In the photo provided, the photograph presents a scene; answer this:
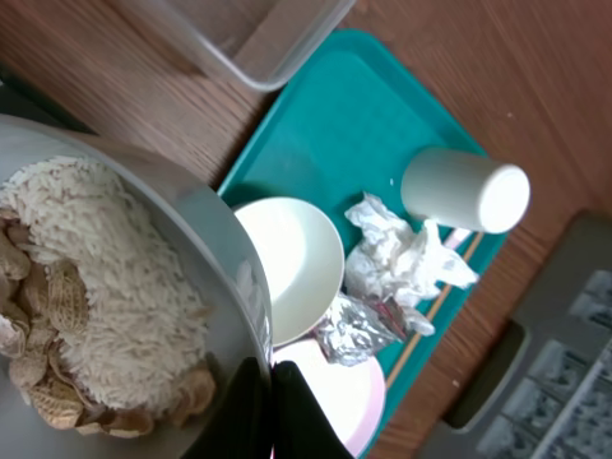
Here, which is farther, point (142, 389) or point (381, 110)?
point (381, 110)

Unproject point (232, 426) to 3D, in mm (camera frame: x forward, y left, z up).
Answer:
(62, 11, -30)

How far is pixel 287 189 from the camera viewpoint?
0.348 metres

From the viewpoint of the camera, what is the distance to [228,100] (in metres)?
0.309

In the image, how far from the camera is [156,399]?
119 mm

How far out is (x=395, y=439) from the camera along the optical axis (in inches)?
19.95

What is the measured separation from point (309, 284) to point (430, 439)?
31.4 cm

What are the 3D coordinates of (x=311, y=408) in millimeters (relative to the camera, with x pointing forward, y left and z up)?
(69, -1, -30)

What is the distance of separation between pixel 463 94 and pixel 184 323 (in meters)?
0.382

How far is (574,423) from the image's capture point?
46.2 cm

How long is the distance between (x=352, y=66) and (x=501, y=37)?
0.564ft

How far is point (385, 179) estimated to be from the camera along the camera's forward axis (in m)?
0.392

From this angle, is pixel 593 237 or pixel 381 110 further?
pixel 593 237

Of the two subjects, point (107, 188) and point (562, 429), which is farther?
point (562, 429)

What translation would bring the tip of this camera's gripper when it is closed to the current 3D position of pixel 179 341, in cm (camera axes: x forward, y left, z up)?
(2.1, 2.7, 0.2)

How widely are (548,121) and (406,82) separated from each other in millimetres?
215

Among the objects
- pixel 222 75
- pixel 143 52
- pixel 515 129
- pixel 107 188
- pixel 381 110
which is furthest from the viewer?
pixel 515 129

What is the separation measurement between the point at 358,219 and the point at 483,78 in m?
0.196

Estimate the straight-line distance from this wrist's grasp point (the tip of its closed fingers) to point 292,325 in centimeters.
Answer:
24.8

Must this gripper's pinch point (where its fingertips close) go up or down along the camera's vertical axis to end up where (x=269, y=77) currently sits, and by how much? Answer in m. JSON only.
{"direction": "up", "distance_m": 0.116}

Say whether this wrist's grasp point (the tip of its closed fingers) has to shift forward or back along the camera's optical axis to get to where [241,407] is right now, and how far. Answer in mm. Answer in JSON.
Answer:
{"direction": "back", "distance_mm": 27}

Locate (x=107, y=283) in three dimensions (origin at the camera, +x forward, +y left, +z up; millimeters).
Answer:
(111, 56, -15)

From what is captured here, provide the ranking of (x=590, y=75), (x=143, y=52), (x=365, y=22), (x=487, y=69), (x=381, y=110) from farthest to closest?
1. (x=590, y=75)
2. (x=487, y=69)
3. (x=381, y=110)
4. (x=365, y=22)
5. (x=143, y=52)

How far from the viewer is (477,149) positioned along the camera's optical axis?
0.416 metres

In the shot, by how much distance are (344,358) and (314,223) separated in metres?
0.125

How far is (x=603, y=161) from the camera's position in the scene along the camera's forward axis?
541 millimetres

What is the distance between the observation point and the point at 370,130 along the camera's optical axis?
370 mm
